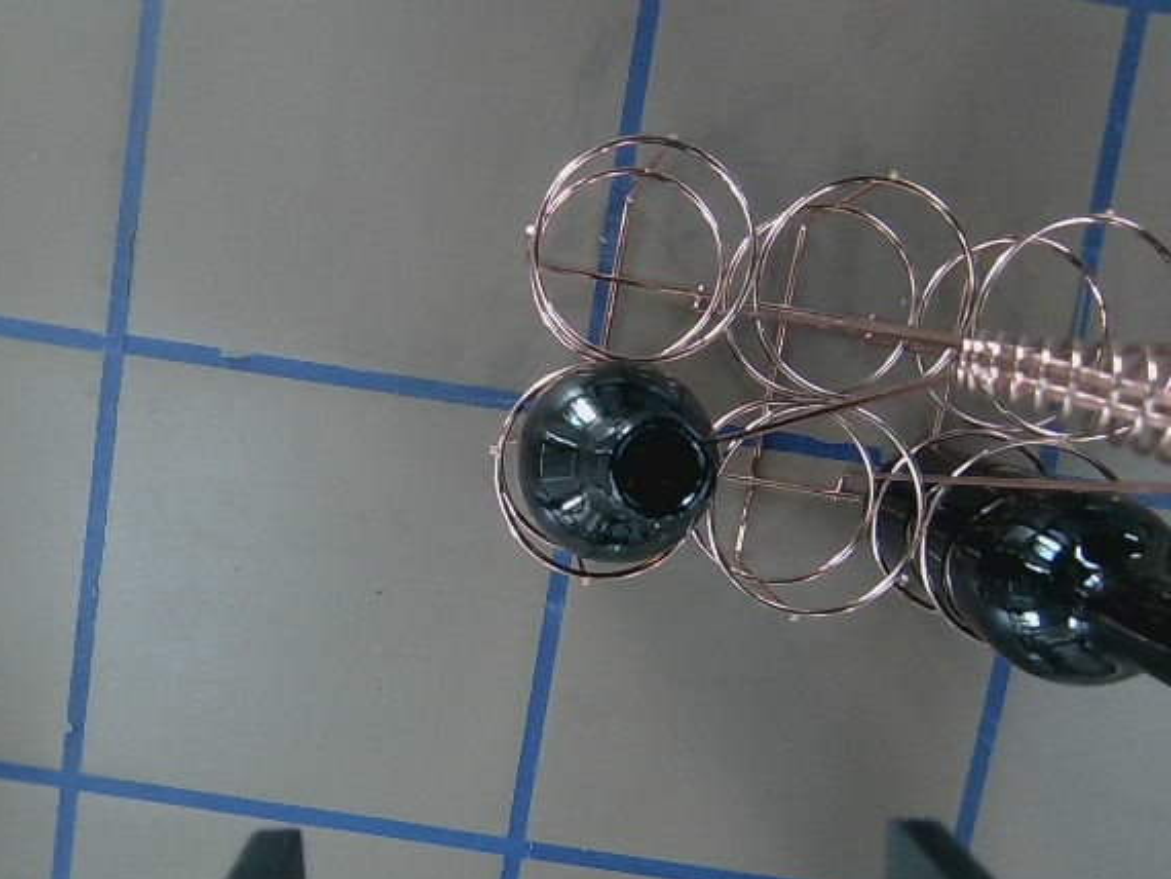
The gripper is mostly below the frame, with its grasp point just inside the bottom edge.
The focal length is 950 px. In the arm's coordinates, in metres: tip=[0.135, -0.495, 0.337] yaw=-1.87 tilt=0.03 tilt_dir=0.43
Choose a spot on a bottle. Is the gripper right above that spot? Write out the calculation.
Bottle: at (617, 450)
Going straight down, the gripper lands at: (559, 564)
Error right in the picture ≈ 0.012 m
Error up in the picture ≈ 0.064 m
Picture right, in the arm's axes = (cos(yaw), sin(yaw)) = (cos(-1.87), sin(-1.87)) = (-0.295, -0.956)
Picture up, in the arm's axes = (-sin(yaw), cos(yaw)) = (0.956, -0.295)
Move = error right × picture right + error up × picture up = 0.012 × (-0.295, -0.956) + 0.064 × (0.956, -0.295) = (0.058, -0.030) m
Target = tip + move = (0.135, -0.495) + (0.058, -0.030) = (0.193, -0.525) m
Length of the move = √(0.058² + (-0.030)²) = 0.065 m
Lined up (within 0.02 m)? 0.065 ≥ 0.02, so no
